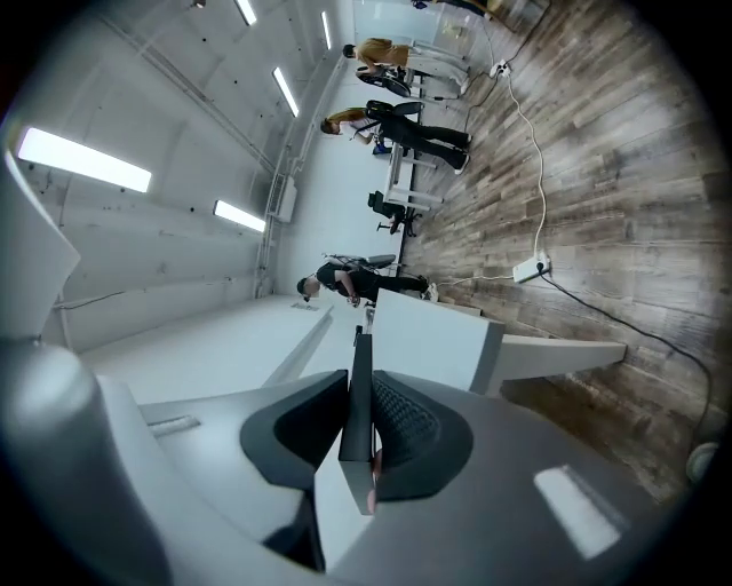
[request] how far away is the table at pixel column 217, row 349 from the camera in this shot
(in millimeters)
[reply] 1326 millimeters.
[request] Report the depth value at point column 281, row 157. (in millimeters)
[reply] 2796 millimeters.
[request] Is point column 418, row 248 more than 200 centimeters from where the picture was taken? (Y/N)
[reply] Y.
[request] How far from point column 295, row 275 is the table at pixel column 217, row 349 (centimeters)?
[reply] 278.9 centimeters.
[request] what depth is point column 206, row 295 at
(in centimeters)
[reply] 205.5 centimeters.
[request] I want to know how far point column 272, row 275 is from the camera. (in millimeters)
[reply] 3828 millimeters.
